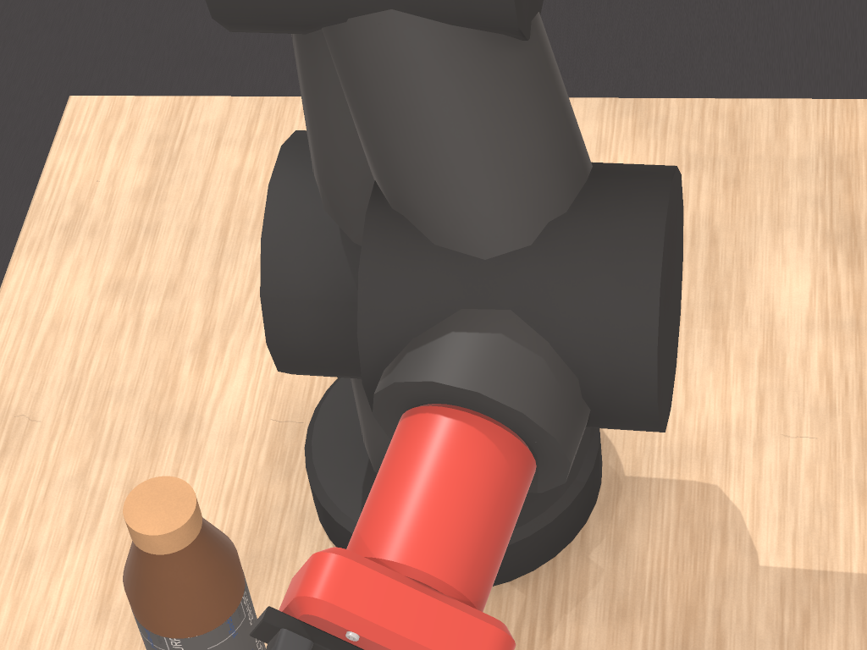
[request] How much distance lies between the bottle at (184, 573) and the point at (337, 353), point to point? Answer in mm. Just the number.
[reply] 112
[request] At what distance from the camera does the bottle at (184, 573) appear? Answer in mm. Just the number.
[reply] 849
[request] What is the direct line distance between the point at (289, 113) and the point at (462, 474)? Answer in mm. Just the number.
[reply] 479
